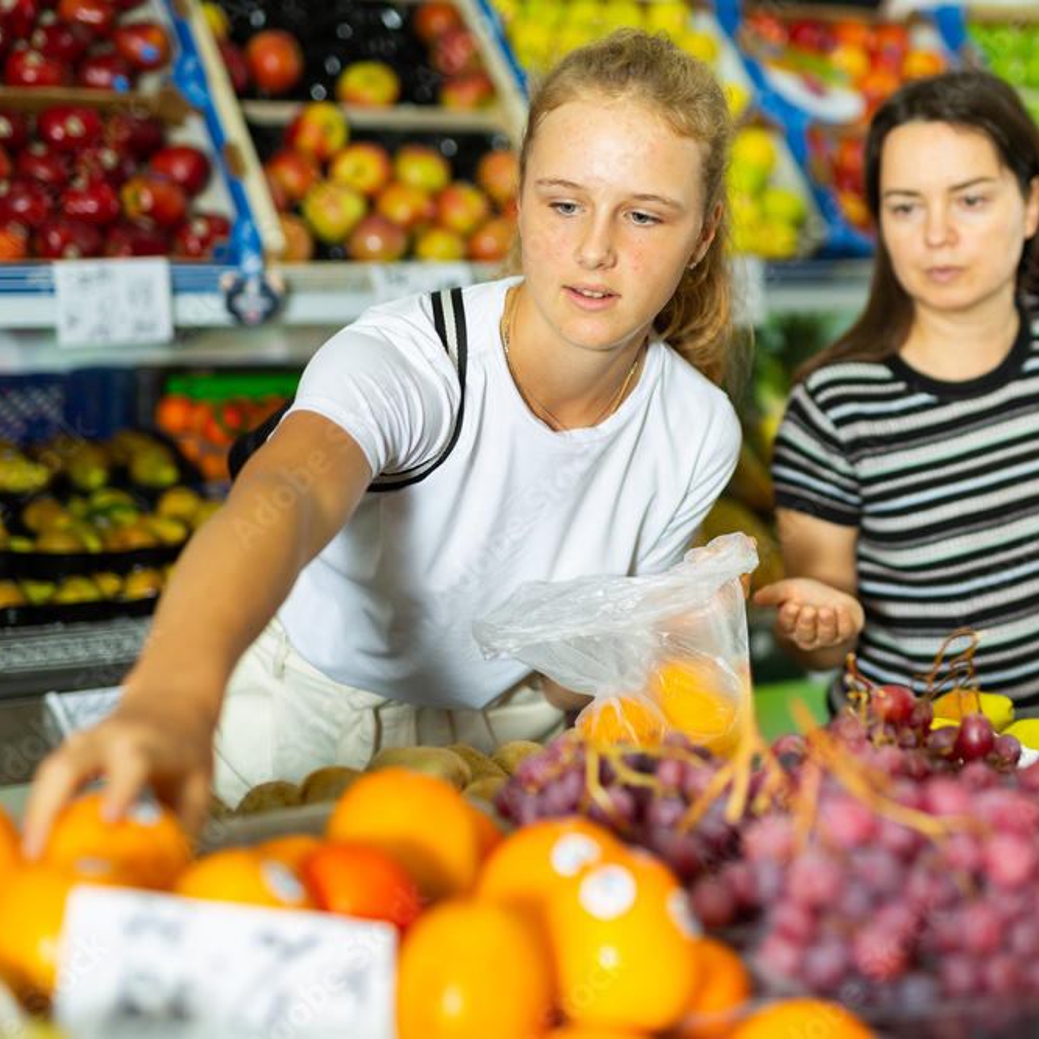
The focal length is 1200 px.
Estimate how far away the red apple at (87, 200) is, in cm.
224.2
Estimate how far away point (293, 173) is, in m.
2.615
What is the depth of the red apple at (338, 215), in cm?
259.2
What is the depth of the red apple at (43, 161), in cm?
226.2
